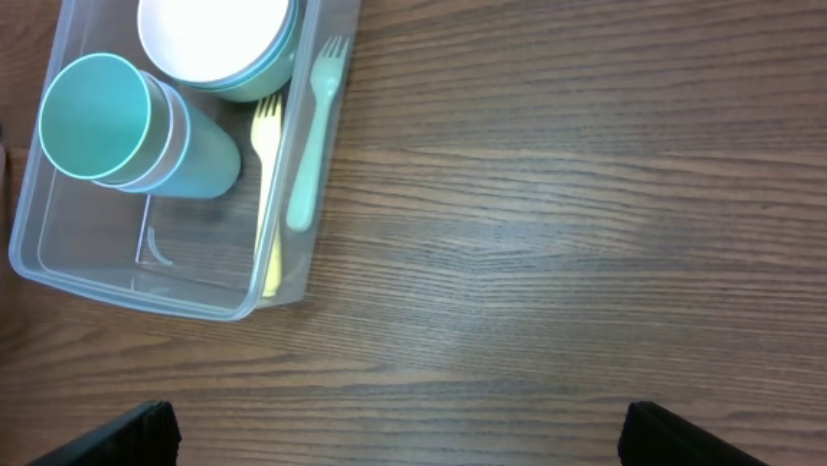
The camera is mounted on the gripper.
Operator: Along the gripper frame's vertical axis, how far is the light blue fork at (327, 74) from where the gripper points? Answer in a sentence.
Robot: The TCP, moving up or down in the gripper's own frame to center on the light blue fork at (327, 74), needs to go 5.3 cm up.
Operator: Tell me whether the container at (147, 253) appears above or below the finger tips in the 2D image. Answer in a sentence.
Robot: In the 2D image, the container at (147, 253) is above the finger tips.
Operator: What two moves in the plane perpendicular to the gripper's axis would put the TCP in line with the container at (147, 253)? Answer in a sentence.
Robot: To center the container at (147, 253) on the tool axis, the gripper moves 21.0 cm left and 9.0 cm down.
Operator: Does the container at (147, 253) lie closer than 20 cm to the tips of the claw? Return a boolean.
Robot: false
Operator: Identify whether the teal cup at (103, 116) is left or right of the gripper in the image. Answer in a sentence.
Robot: To line up with the teal cup at (103, 116), the gripper must shift left.
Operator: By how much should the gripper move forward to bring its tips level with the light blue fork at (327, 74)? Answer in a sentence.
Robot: The approach-axis offset between the TCP and the light blue fork at (327, 74) is 26.6 cm.
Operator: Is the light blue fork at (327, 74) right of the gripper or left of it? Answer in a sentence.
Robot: To bring the tool in line with the light blue fork at (327, 74), nudge it left.
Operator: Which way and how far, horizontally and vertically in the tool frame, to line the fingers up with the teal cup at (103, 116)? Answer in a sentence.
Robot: Aligning the claw with the teal cup at (103, 116) in the gripper's own frame takes 19.3 cm left and 2.9 cm up.
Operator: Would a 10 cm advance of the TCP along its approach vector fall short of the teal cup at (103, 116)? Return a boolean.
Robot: true
